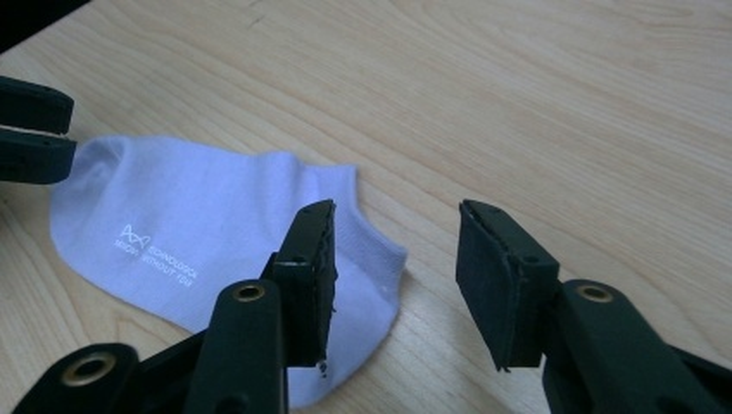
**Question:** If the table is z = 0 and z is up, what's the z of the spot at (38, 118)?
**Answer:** 2.6 cm

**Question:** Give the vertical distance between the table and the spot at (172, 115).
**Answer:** 0.0 cm

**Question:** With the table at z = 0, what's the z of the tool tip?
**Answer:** 3.4 cm

